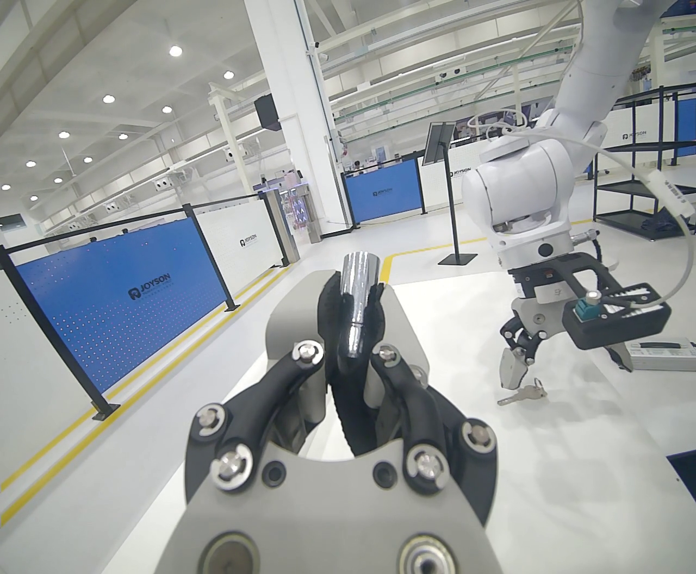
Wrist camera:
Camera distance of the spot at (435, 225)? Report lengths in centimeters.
Around 391.3 cm.

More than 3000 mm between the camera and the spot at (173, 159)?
yes

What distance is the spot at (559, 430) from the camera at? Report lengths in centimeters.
I'd say 28.1 cm.

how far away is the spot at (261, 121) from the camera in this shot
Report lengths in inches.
It's 183.2 in away.

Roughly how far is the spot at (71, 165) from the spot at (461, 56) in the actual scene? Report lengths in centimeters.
822.2 cm

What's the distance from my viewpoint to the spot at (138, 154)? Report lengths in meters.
About 5.283 m.

